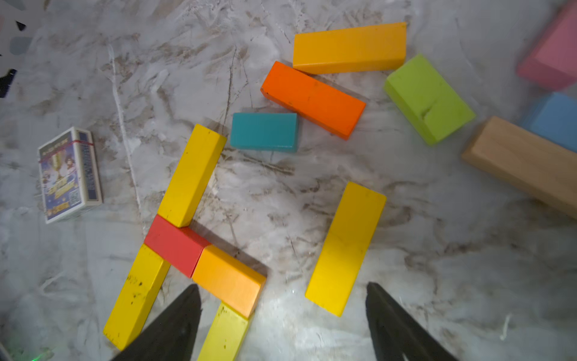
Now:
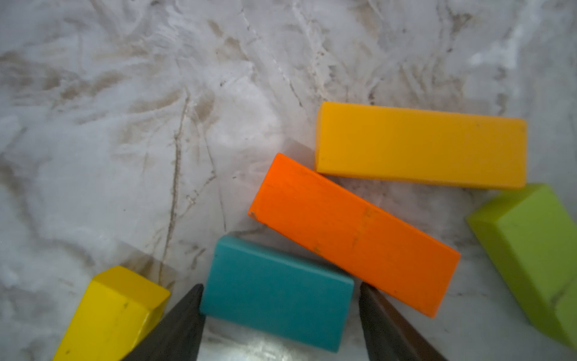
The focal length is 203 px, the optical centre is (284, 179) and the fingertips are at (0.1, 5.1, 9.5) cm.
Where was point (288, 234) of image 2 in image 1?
[277, 97]
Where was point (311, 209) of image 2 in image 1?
[289, 84]
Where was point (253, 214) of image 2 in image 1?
[263, 89]
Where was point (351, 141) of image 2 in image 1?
[309, 50]
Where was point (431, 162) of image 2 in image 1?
[352, 53]
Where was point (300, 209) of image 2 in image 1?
[284, 85]
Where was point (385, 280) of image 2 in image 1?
[324, 117]
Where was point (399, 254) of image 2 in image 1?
[333, 101]
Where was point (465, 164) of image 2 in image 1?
[370, 51]
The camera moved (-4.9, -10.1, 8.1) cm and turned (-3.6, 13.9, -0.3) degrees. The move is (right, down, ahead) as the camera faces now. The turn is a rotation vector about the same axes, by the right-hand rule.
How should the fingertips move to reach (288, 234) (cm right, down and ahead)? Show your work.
Same point in image 1: (277, 97)
Lens distortion: small, but non-square pixels can throw off triangulation
Depth ≈ 8.7 cm
Right of the camera = (x - centre x) × depth / focal length = (288 - 284) × 8.7 / 203 = 0.2 cm
Down from the camera = (y - centre y) × depth / focal length = (234 - 179) × 8.7 / 203 = 2.4 cm
From the fingertips = (right, down, depth) - fingertips = (0.2, 2.4, 8.7) - (0.1, 5.1, 9.5) = (0.1, -2.7, -0.8) cm
Between the fingers? no
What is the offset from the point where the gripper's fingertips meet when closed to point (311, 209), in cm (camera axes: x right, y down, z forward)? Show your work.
Same point in image 1: (289, 84)
Lens distortion: small, but non-square pixels can throw off triangulation
Depth ≈ 8.7 cm
Right of the camera = (x - centre x) × depth / focal length = (311 - 284) × 8.7 / 203 = 1.2 cm
Down from the camera = (y - centre y) × depth / focal length = (209 - 179) × 8.7 / 203 = 1.3 cm
From the fingertips = (right, down, depth) - fingertips = (1.2, 1.3, 8.7) - (0.1, 5.1, 9.5) = (1.1, -3.8, -0.8) cm
Between the fingers? no
